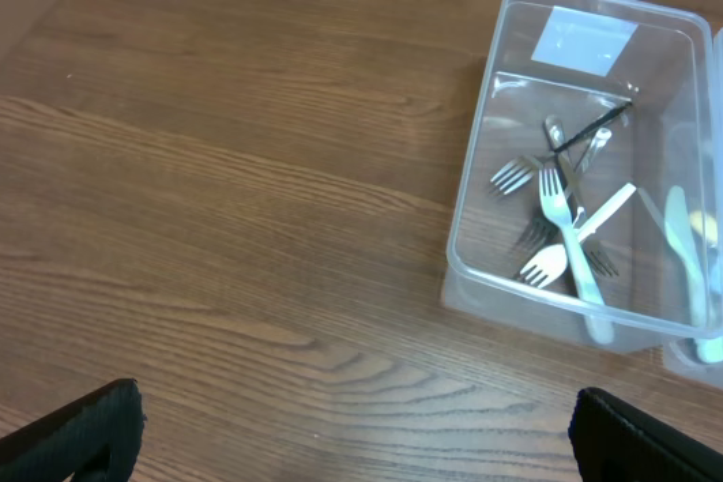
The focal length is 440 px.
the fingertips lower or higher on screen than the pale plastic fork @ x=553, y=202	lower
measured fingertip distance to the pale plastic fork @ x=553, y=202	14 in
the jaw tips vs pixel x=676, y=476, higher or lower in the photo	higher
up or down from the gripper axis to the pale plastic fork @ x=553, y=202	down
